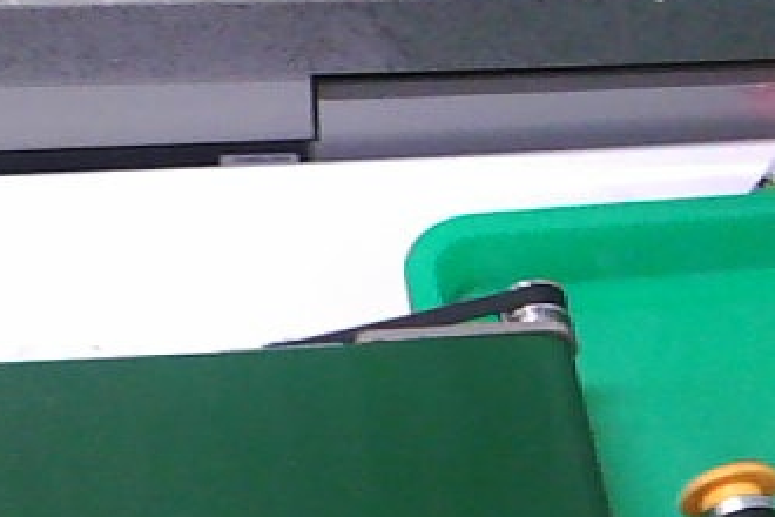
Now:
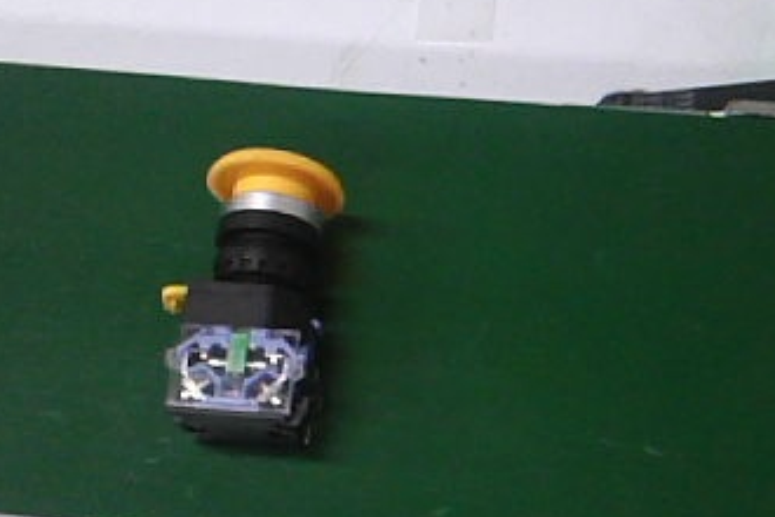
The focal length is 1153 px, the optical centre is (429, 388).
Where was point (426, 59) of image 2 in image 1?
[102, 344]
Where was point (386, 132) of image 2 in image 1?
[60, 393]
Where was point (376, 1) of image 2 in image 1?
[51, 301]
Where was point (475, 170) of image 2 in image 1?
[146, 413]
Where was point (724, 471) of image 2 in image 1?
out of view
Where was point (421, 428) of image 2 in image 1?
out of view
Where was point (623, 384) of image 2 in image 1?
out of view
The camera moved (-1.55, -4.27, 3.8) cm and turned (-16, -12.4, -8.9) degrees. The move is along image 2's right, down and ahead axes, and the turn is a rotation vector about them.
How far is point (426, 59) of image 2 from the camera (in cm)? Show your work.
Match in image 1: (102, 344)
Lens distortion: small
With the camera's turn undone = (102, 344) rotated by (16, 12.4, 8.9) degrees = (386, -16)
Parallax in y = -16 − 59 = -75 px
Pixels from centre = -16 − 388 = -404 px
Depth = (focal length × move down − pixels from centre × move ahead) ÷ parallax = (1153 × (-4.27) − (-404) × 3.8) ÷ (-75) = (-4923.31 − (-1535.2)) ÷ (-75) = -3388.11 ÷ (-75) = 45.2 cm
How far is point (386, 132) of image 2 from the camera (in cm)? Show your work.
Match in image 1: (60, 393)
Lens distortion: small
With the camera's turn undone = (60, 393) rotated by (16, 12.4, 8.9) degrees = (340, 31)
Parallax in y = 31 − 132 = -101 px
Pixels from centre = 31 − 388 = -357 px
Depth = (focal length × move down − pixels from centre × move ahead) ÷ parallax = (1153 × (-4.27) − (-357) × 3.8) ÷ (-101) = (-4923.31 − (-1356.6)) ÷ (-101) = -3566.71 ÷ (-101) = 35.3 cm
